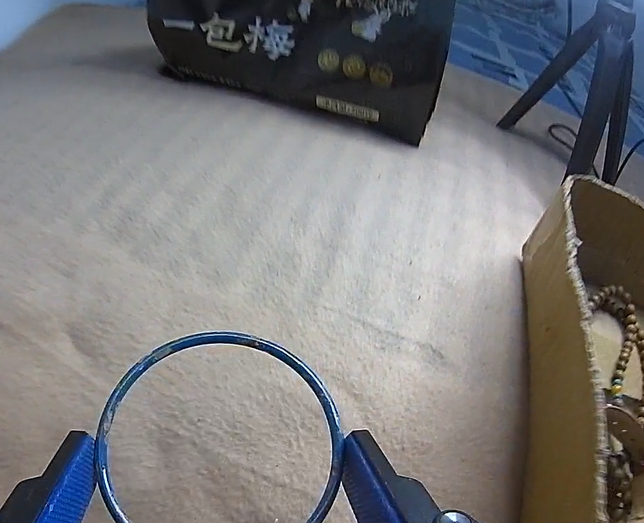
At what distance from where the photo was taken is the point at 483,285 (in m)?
0.226

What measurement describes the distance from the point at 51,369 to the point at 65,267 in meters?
0.059

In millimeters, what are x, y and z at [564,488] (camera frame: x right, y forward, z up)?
(90, 119, -72)

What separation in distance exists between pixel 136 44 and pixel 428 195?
340mm

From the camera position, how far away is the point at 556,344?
6.49 inches

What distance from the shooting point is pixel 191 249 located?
209mm

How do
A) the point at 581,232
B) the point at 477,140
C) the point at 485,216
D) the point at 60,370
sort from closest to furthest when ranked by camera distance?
the point at 60,370, the point at 581,232, the point at 485,216, the point at 477,140

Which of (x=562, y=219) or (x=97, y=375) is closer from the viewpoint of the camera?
(x=97, y=375)

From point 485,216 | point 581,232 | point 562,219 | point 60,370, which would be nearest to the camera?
point 60,370

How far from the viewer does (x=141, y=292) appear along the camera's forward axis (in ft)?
0.615

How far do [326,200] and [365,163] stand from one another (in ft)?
0.171

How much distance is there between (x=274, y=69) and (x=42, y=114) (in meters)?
0.189

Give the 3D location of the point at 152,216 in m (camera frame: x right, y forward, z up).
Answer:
(-0.091, 0.222, 0.026)

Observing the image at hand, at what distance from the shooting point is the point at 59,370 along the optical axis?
0.154 meters

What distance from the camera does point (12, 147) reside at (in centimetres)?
25.3

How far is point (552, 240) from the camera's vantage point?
19.3 centimetres

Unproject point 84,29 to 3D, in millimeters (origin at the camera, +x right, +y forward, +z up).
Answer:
(-264, 418, 298)

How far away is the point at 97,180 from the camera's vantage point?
9.31 inches

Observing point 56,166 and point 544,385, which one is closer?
point 544,385

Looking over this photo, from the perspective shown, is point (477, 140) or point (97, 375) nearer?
point (97, 375)

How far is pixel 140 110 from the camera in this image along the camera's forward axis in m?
0.297

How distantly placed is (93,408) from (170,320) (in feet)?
0.169

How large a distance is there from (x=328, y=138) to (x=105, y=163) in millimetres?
150
